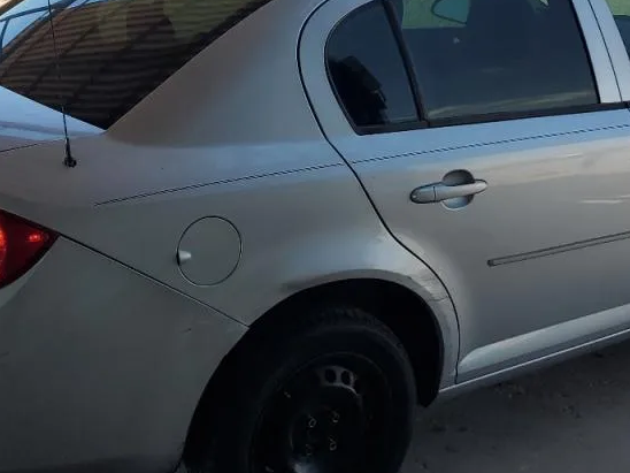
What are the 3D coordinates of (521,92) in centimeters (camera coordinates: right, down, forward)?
(62, -43, 341)

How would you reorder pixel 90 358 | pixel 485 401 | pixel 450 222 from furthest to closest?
pixel 485 401
pixel 450 222
pixel 90 358

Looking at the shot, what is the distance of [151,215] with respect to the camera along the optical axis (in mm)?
2694

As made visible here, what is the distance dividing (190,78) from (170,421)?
33.6 inches

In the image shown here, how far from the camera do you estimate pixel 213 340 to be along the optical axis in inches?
110

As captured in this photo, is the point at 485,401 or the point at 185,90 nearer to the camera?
the point at 185,90

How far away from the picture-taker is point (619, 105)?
3.57m

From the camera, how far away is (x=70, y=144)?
2758 millimetres

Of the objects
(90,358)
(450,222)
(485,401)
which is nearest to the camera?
(90,358)

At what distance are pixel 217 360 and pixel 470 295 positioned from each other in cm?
82

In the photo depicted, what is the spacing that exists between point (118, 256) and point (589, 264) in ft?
5.12

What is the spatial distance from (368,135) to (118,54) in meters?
0.72

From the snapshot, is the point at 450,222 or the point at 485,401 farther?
the point at 485,401

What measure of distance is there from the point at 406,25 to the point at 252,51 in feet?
1.69

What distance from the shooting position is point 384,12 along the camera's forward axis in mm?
3189

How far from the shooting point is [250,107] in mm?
2899

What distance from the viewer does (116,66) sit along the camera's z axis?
3.08 meters

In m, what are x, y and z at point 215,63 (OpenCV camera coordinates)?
(-0.25, -0.44, 2.92)

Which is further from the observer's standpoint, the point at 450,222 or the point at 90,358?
the point at 450,222

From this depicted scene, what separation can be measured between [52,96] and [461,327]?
4.29ft

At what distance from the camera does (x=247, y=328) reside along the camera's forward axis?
9.32 ft

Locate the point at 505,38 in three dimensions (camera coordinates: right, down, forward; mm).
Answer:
(582, -606, 3462)

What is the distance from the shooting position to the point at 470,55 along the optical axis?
339 cm
